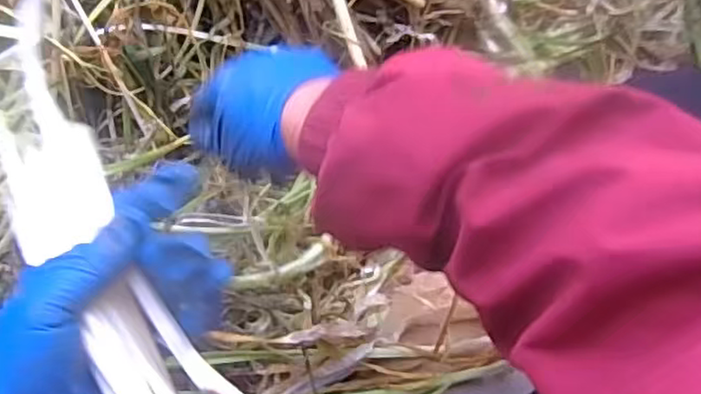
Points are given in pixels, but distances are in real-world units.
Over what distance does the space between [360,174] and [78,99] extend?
0.909ft

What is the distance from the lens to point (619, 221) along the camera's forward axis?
0.828 ft

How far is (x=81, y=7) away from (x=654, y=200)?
1.218ft

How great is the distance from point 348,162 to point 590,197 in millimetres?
90

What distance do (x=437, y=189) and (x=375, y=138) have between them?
0.032 m

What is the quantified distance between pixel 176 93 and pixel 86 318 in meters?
0.261

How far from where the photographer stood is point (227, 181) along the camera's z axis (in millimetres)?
499

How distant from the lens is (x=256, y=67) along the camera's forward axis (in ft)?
1.647

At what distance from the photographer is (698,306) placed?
0.247 meters

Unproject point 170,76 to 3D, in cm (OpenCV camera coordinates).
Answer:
(-13.2, -8.8, 46.3)

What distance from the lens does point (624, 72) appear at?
0.630 metres

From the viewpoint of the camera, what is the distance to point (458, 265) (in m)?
0.292

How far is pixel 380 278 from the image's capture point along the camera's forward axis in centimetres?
50.4

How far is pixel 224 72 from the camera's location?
0.492 metres

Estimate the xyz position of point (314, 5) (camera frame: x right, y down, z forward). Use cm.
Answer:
(-3.1, -14.1, 49.7)

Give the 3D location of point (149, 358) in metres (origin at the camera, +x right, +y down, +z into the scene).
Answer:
(-0.083, 0.067, 0.258)

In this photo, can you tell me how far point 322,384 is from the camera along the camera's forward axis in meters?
0.441

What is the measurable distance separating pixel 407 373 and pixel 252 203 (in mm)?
173
